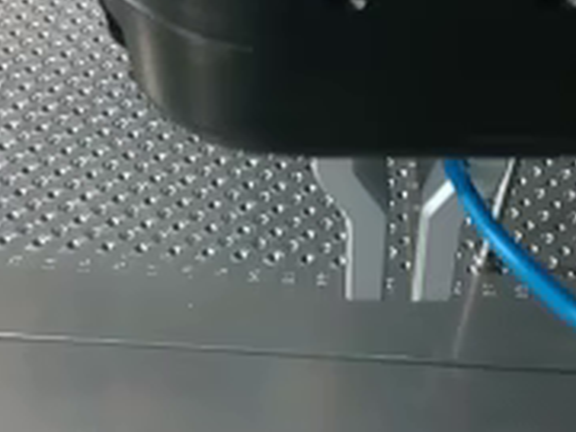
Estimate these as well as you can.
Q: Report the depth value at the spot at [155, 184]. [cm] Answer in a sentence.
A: The camera sees the spot at [155, 184] at a depth of 62.3 centimeters.
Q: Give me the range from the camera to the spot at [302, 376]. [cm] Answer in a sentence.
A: Looking through the camera, the spot at [302, 376] is about 52.6 centimeters away.
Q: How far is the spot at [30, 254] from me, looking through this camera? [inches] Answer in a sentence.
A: The distance from the camera to the spot at [30, 254] is 22.7 inches.
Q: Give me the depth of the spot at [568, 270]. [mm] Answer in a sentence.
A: The estimated depth of the spot at [568, 270] from the camera is 587 millimeters.
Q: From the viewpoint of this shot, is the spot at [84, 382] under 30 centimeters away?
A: Nope
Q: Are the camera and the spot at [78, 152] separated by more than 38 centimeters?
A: Yep
